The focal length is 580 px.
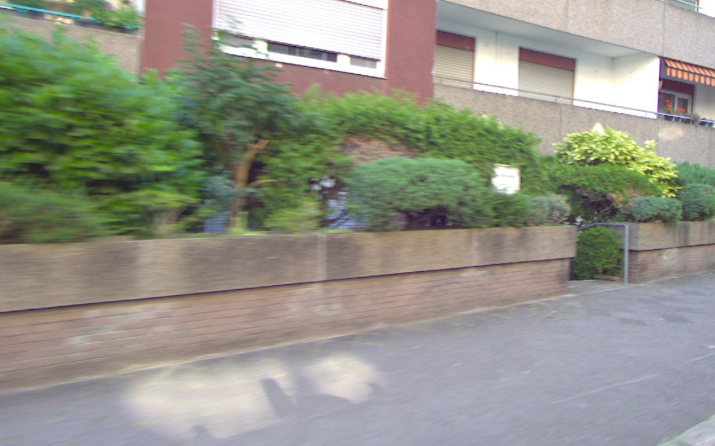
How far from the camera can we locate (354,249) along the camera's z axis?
5413 mm

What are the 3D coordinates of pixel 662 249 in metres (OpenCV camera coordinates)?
(4.96, 0.41, 9.15)

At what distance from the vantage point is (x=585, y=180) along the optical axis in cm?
923

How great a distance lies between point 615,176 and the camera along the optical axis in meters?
8.87

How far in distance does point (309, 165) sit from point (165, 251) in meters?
1.73

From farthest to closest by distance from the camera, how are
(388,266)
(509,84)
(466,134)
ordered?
1. (509,84)
2. (466,134)
3. (388,266)

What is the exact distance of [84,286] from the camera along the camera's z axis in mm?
4070

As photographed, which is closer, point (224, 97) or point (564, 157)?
point (224, 97)

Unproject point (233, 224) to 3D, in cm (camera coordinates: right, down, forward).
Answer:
(-118, 1, 563)

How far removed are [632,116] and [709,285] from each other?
5.62 meters

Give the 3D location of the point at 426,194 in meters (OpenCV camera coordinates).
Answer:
(0.67, -0.26, 5.54)

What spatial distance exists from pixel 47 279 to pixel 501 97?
9.20 metres

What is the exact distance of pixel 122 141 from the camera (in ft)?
14.6

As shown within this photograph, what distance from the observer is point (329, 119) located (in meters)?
5.89

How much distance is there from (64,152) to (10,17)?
1.05 metres

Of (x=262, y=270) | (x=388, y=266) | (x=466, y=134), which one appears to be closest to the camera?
(x=262, y=270)

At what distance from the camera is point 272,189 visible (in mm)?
5705

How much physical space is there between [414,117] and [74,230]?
3638 millimetres

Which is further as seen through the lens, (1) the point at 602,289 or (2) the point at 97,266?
(1) the point at 602,289

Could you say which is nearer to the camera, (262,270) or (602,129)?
(262,270)

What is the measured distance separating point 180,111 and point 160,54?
3.53 meters

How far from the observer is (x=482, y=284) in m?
6.61

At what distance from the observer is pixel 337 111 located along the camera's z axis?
19.6 ft
